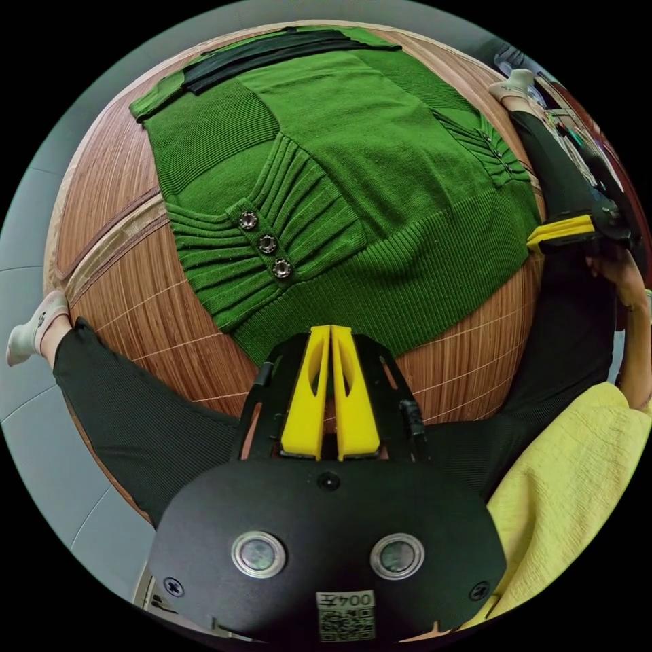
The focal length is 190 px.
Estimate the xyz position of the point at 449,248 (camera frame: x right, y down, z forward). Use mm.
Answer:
(126, -86, 165)

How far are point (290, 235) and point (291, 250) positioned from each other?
0.01 meters

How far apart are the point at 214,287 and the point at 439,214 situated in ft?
0.75

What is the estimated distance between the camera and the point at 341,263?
16.4 cm

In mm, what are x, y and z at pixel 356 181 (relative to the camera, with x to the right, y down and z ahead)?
(26, -140, 147)

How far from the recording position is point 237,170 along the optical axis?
0.446ft

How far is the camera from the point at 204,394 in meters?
0.19

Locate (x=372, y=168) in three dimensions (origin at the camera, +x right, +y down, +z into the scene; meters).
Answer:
(0.043, -0.156, 0.142)

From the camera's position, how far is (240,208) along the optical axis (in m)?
0.14

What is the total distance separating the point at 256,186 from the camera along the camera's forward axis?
0.14 m

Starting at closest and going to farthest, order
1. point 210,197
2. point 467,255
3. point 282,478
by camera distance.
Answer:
point 282,478 < point 210,197 < point 467,255

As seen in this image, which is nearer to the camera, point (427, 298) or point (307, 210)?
point (307, 210)

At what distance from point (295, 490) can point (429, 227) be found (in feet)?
0.70

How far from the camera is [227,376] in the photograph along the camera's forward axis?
18.6 cm

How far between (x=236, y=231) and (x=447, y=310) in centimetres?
22.5

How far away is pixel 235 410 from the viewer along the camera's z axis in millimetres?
195

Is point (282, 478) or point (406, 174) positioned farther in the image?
point (406, 174)

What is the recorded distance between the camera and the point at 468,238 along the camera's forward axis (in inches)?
6.37

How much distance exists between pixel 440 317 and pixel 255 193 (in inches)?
8.67

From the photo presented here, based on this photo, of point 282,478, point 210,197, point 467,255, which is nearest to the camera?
point 282,478

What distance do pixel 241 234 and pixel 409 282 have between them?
0.541 ft

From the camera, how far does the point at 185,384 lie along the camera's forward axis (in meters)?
0.18

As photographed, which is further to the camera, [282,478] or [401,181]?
[401,181]
